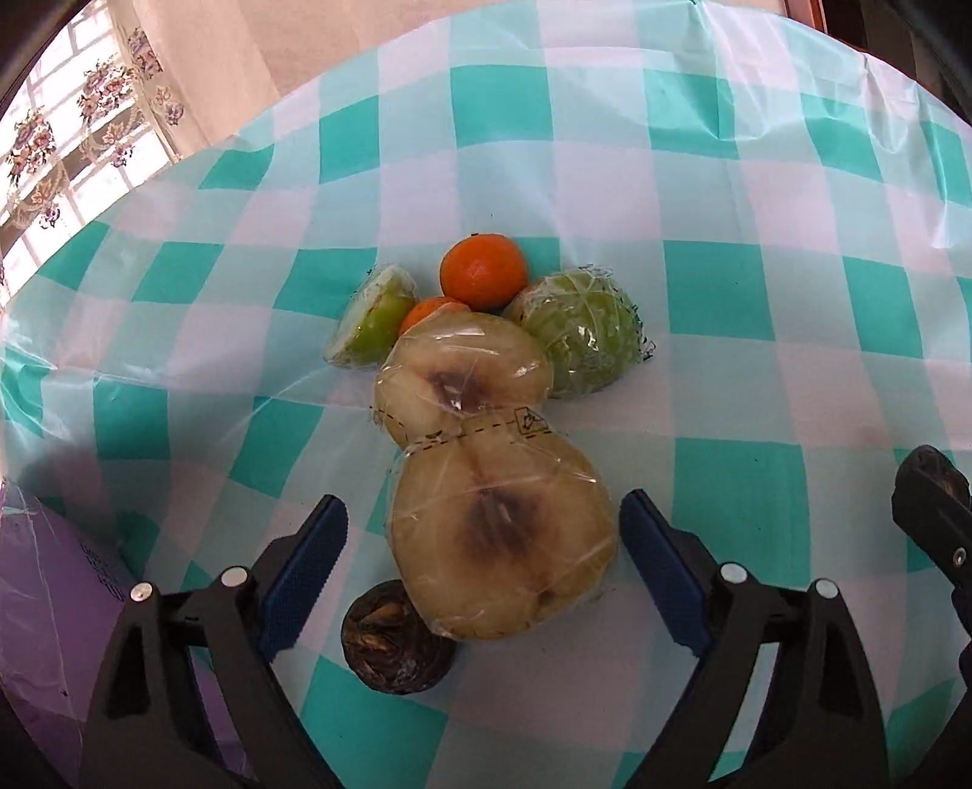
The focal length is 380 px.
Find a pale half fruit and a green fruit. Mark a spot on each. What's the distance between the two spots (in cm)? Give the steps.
Pale half fruit: pixel (501, 519), depth ~ 9.4 cm
Green fruit: pixel (585, 321), depth ~ 13.7 cm
Difference in the image plane ~ 6.9 cm
Depth difference = 13.7 - 9.4 = 4.3 cm
Total distance = sqrt(difference in the image plane**2 + depth difference**2) = sqrt(6.9**2 + 4.3**2) = 8.1 cm
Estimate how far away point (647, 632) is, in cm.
9.3
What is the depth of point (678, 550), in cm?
7.4
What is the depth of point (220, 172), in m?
0.211
